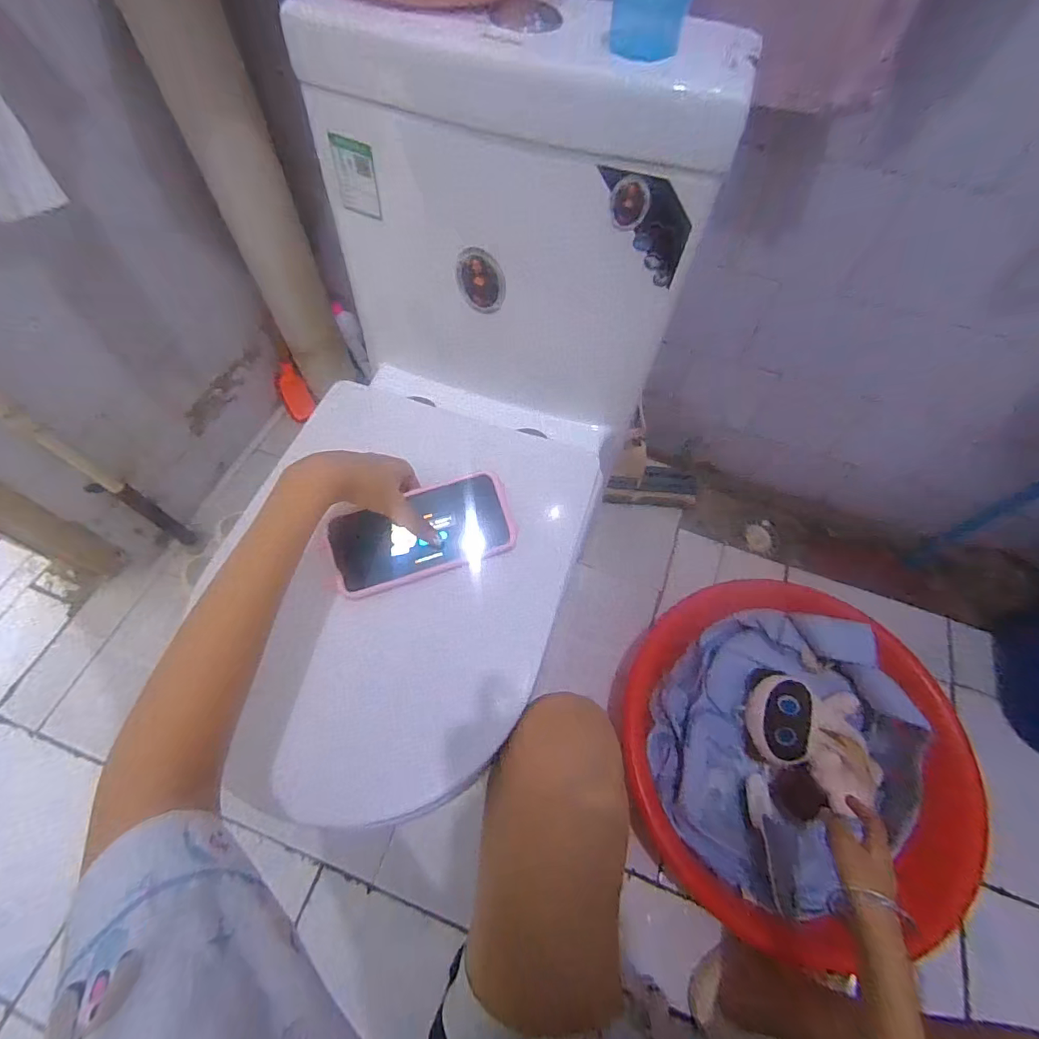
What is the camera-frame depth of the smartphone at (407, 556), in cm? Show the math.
Edges: (333, 560), (506, 510)
True size across the view ≈ 17.3 cm
Size in the image = √((506 - 333)² + (560 - 510)²) = 180 px
Focal length ≈ 490 px
Distance = focal length · true size / size in the image = 490 · 17.3 / 180 = 47.1 cm
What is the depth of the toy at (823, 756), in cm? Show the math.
Edges: (804, 682), (804, 821)
True size across the view ≈ 21.4 cm
Size in the image = 821 - 682 = 139 px
Distance = focal length · true size / size in the image = 490 · 21.4 / 139 = 75.4 cm
